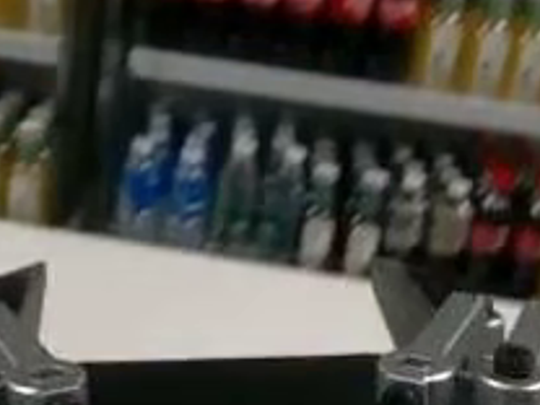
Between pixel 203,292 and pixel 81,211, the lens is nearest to pixel 203,292.
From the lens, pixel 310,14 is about 4.4 ft away.
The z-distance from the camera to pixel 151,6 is 4.4 ft.
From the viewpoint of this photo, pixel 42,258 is 1.7 ft away.
